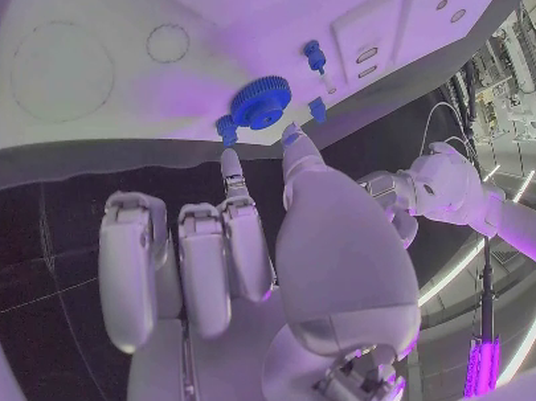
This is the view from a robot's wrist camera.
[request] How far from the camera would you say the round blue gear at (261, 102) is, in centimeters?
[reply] That's 14.9 centimeters.
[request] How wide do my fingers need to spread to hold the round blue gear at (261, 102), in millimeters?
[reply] Roughly 56 millimeters.
